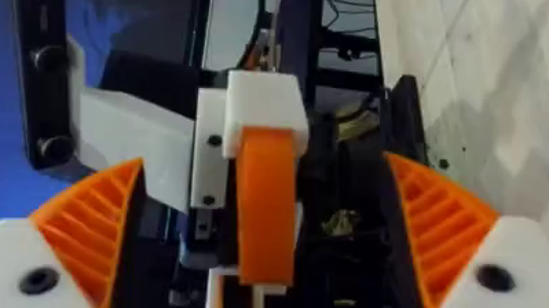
- checking depth order, the spot at (529, 260) or the holder at (262, 107) nearer the camera?
- the spot at (529, 260)
- whats closer to the camera the spot at (464, 151) or the spot at (153, 143)
- the spot at (153, 143)
- How much more depth does the spot at (26, 183) have than the spot at (548, 105)? (in centimeters)
- 200.5 centimetres
- How far are the holder at (262, 107) and the spot at (26, 183) from each other? (in centimeters)
- 238.6 centimetres
- How much is the distance from the spot at (529, 260) to the spot at (548, 105)? (in centimeters)
- 22.2 centimetres
